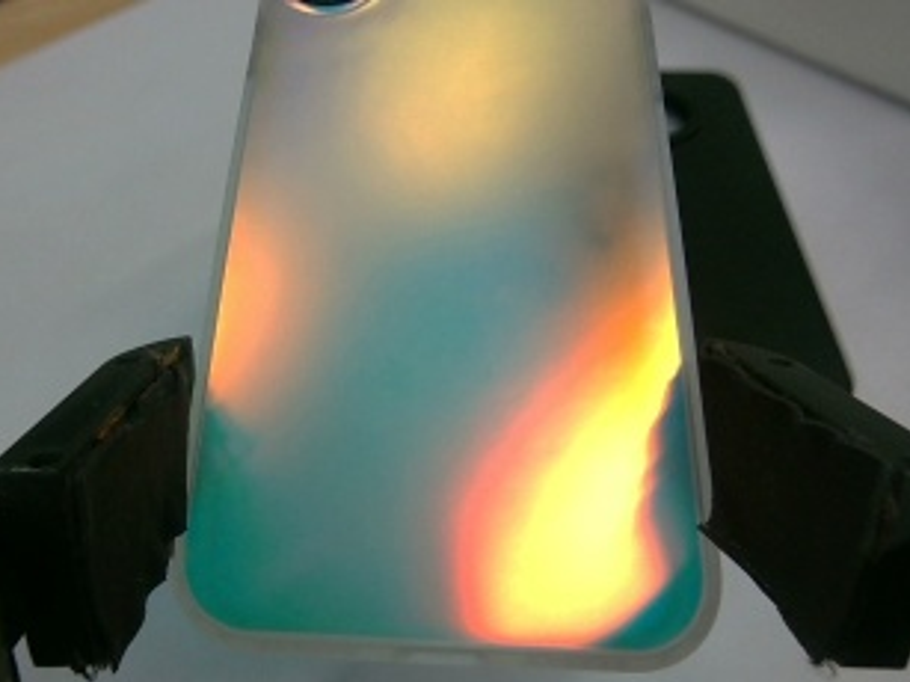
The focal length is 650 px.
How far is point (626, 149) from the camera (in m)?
0.10
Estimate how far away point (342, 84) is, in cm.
11.4
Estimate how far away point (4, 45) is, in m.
0.35
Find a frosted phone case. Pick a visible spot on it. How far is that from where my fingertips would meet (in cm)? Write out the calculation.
Where the fingertips would meet: at (437, 399), depth ~ 11.4 cm
Frosted phone case: at (446, 496), depth ~ 8.7 cm
Ahead = object depth - fingertip depth = 8.7 - 11.4 = -2.7 cm
Right of the fingertips ~ -0.1 cm
Down from the fingertips ~ 1.1 cm
Distance = sqrt(ahead**2 + right**2 + down**2) = sqrt((-2.7)**2 + (-0.1)**2 + 1.1**2) = 2.9 cm
